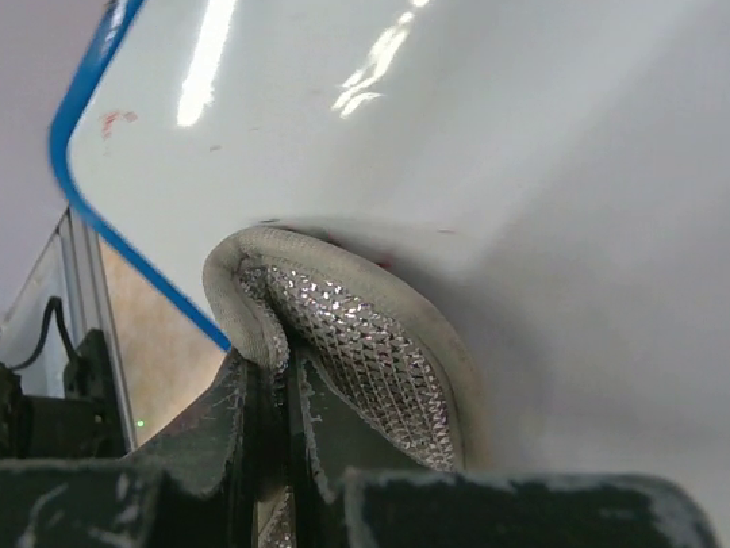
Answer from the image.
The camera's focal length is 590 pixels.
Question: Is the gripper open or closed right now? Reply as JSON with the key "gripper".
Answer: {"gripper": "closed"}

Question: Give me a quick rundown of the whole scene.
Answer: Dark gripper fingers at the bottom are pinching a grey, sparkly mesh cloth with a thick plain border. It's over a glossy white surface with a blue rim and a few reddish marks. Off the edge at left there's some black equipment with a cable and a metal rail.

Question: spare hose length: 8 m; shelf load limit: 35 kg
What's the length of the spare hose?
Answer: 8 m

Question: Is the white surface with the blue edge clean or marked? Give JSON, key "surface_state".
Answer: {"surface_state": "marked"}

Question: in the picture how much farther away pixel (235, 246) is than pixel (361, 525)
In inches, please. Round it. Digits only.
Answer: 4

